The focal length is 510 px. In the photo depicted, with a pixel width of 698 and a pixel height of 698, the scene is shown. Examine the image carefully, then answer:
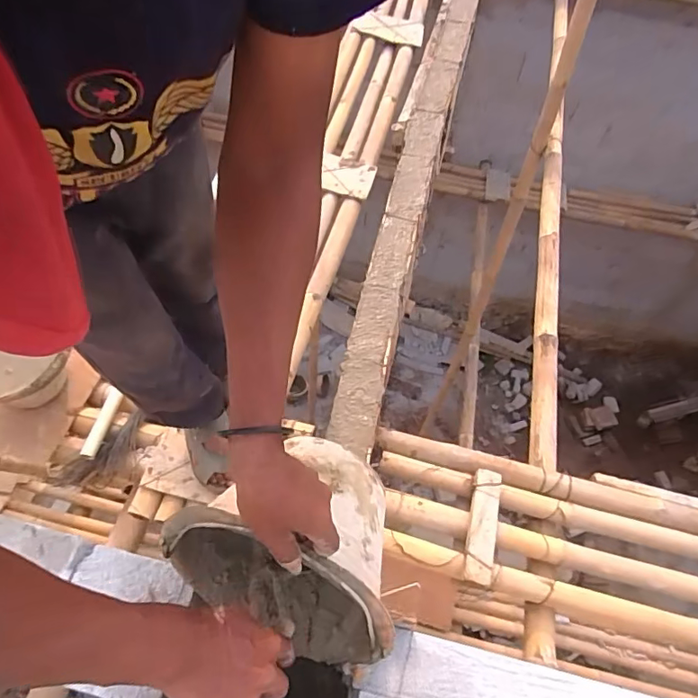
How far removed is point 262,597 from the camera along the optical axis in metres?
0.624

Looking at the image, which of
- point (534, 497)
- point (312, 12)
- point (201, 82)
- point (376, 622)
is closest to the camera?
point (312, 12)

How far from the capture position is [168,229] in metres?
0.708

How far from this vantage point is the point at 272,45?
307 millimetres

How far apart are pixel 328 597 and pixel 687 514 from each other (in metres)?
1.093

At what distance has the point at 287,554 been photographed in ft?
1.393

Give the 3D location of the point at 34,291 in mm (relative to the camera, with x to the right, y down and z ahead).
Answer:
(-155, -28, 251)

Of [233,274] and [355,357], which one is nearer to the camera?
[233,274]

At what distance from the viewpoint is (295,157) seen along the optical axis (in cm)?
35.1

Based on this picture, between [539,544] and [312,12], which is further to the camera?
[539,544]

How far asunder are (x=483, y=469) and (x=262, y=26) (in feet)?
3.693

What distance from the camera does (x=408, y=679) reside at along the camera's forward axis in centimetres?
62.6

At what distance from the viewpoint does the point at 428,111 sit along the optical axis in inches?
73.34

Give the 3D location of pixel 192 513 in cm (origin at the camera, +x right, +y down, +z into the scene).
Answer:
(-15.5, 16.3, 50.4)

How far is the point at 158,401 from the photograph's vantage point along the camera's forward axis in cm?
87.5

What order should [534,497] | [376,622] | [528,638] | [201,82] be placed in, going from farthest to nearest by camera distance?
[534,497], [528,638], [376,622], [201,82]

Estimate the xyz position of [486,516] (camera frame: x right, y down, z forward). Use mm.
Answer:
(319, 390, 1181)

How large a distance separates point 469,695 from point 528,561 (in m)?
0.659

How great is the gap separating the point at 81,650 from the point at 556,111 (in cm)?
229.9

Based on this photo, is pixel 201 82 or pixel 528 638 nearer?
pixel 201 82

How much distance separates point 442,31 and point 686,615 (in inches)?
87.23

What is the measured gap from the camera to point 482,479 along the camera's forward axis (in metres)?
1.229
